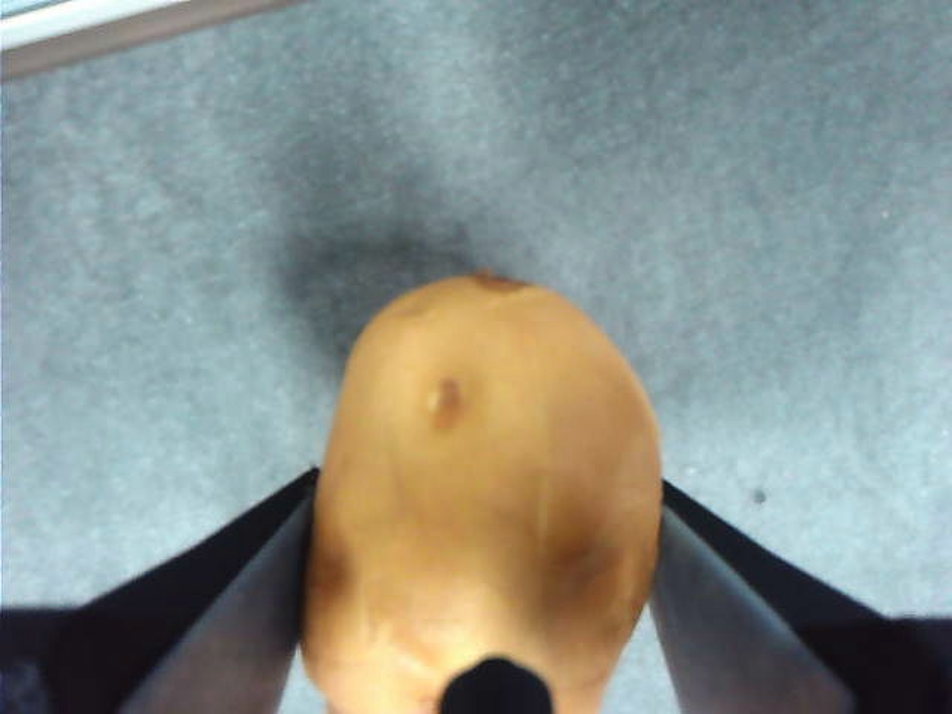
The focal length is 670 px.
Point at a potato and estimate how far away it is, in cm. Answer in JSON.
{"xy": [487, 505], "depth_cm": 9.0}
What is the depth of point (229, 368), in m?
0.149
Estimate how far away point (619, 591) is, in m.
0.095
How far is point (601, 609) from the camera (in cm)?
9.3
